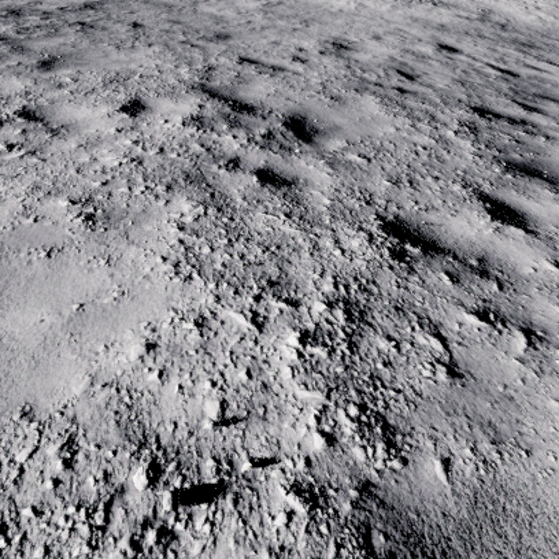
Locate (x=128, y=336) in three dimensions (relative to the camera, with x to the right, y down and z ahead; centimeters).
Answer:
(-74, 27, 228)

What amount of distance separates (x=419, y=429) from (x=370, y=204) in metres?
2.01

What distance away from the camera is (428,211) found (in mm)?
3451

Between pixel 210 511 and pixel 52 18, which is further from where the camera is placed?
pixel 52 18

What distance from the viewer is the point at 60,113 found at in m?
4.74

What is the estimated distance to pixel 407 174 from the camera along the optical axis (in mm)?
4011

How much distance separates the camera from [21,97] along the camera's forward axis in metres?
5.06

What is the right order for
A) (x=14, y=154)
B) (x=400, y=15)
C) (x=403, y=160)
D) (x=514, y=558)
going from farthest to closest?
(x=400, y=15)
(x=403, y=160)
(x=14, y=154)
(x=514, y=558)

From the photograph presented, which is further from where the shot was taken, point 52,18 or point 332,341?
point 52,18

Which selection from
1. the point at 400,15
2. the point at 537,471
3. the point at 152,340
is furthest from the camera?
the point at 400,15

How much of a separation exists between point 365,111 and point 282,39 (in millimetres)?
5352

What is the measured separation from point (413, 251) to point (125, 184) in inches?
90.2

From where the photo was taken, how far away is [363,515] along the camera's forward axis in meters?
1.65

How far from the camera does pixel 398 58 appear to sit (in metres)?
8.91

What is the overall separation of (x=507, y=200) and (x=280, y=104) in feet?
10.3

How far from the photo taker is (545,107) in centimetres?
654

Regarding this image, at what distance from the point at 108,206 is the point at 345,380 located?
85.7 inches

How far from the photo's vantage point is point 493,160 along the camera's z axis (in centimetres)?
445

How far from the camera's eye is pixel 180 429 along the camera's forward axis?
190 cm

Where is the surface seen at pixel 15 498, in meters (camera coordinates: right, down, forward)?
(-0.92, 0.75, 1.70)

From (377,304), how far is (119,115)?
12.4 ft

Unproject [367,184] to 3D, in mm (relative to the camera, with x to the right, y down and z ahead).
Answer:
(796, -859, 3783)

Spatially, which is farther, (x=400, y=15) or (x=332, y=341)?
(x=400, y=15)
